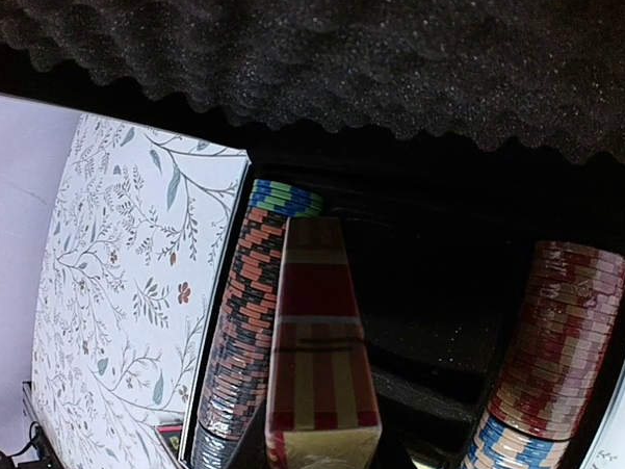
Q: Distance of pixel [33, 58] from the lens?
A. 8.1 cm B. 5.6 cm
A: A.
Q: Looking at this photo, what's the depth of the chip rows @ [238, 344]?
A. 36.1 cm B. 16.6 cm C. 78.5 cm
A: B.
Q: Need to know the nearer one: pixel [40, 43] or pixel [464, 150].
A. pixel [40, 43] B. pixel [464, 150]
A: A.
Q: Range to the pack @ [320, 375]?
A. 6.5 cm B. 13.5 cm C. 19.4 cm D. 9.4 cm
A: A.
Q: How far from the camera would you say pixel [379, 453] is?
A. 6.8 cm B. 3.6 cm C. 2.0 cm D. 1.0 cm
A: A.
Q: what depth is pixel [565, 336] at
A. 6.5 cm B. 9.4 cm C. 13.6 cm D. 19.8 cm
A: B.
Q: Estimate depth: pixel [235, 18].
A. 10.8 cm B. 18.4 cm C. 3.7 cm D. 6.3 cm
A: D.
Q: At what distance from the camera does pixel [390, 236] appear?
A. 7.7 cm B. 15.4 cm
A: B.
